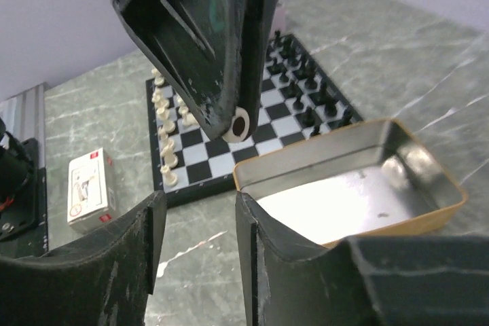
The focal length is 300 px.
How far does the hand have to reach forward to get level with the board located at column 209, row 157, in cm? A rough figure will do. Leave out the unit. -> 17
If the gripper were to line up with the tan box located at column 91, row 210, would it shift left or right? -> left
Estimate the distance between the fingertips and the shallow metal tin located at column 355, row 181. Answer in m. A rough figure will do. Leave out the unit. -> 0.25
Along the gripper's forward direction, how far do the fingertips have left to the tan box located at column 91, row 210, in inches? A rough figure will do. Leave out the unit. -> 4
